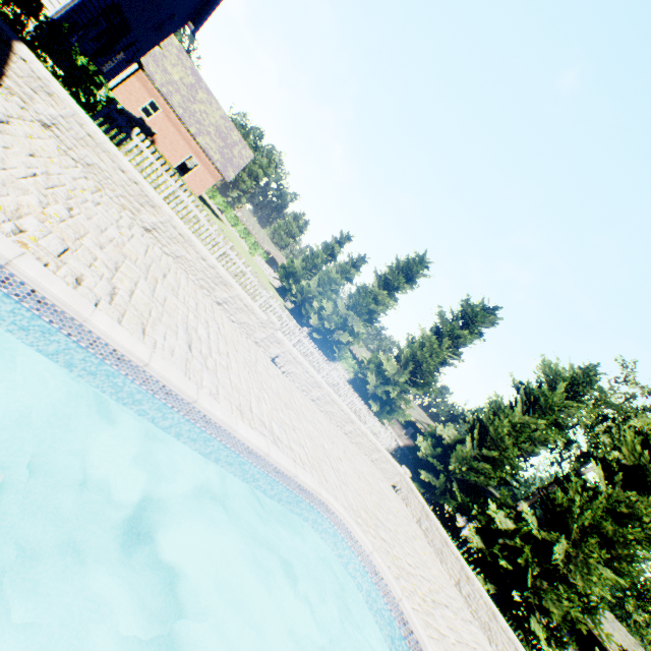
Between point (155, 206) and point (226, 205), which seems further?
point (226, 205)

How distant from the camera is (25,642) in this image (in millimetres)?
3457

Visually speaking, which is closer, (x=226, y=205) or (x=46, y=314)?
(x=46, y=314)

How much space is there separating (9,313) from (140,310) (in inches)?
63.3

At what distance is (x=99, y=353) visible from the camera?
3.88 meters

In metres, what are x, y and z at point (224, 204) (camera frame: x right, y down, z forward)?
(-23.03, -27.43, 74.06)

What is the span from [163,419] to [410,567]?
25.6 ft

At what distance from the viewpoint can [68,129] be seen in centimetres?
659

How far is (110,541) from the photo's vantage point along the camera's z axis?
194 inches

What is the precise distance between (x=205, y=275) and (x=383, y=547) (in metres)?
8.06

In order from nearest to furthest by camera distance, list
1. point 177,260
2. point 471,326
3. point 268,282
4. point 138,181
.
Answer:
point 138,181
point 177,260
point 471,326
point 268,282

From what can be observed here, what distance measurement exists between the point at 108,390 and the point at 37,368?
0.75m

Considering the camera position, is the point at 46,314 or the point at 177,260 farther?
the point at 177,260

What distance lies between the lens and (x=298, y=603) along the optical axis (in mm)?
6719

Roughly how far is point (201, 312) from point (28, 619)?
17.5 ft

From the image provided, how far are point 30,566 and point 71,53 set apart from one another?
11.3 meters

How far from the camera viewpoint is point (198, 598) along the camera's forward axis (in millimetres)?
5594

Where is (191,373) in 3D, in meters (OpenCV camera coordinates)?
(-2.05, 0.74, 4.99)

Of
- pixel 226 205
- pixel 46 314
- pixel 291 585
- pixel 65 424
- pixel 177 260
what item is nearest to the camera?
pixel 46 314

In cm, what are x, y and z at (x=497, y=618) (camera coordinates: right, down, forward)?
(578, 983, 1091)

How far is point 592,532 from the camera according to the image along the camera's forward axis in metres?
12.1

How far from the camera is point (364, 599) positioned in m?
6.54

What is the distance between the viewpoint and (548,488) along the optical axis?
25.8 metres
